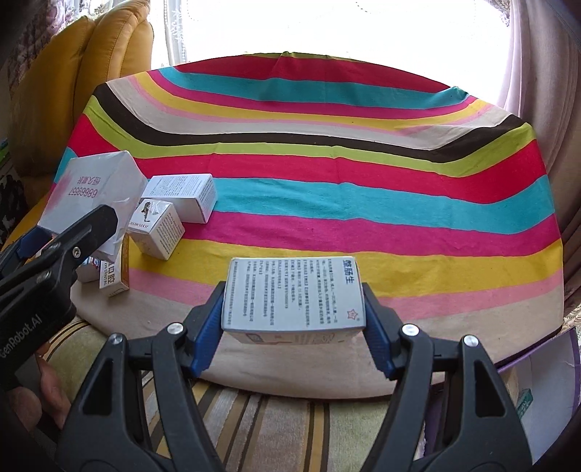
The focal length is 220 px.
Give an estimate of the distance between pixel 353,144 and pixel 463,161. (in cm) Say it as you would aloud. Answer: Twenty-two centimetres.
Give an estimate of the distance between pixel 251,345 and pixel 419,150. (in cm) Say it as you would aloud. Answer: Forty-three centimetres.
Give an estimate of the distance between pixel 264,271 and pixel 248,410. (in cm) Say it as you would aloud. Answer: Ten centimetres.
